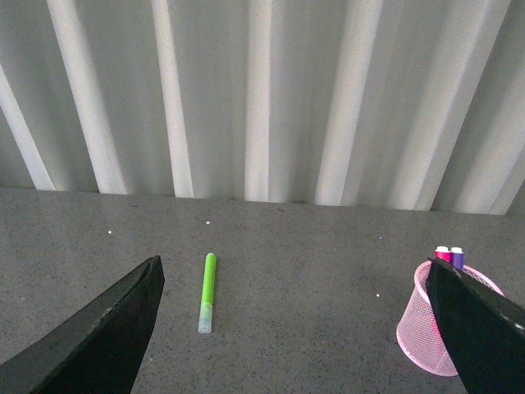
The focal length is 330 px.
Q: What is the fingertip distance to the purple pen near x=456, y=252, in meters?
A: 0.341 m
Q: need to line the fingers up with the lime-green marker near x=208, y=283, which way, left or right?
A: Left
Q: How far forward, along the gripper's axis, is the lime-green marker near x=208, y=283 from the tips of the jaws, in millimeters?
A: 262 mm
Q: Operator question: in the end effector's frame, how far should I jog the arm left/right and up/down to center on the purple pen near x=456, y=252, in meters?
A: 0.211 m to the right, then 0.164 m down
